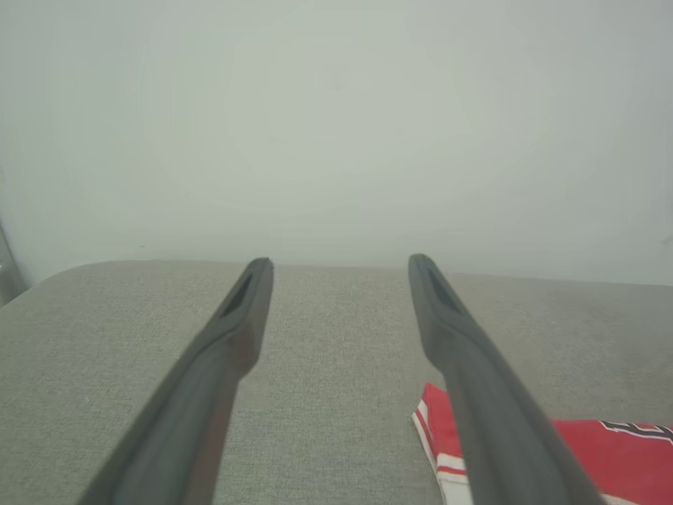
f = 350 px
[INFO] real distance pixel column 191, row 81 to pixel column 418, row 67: 38.8 cm
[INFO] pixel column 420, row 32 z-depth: 54.2 cm
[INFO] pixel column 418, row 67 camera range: 56.4 cm
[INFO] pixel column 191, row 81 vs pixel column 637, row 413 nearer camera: pixel column 637, row 413
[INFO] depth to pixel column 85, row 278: 48.5 cm
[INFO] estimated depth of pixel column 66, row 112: 60.8 cm
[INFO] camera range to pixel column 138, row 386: 30.7 cm
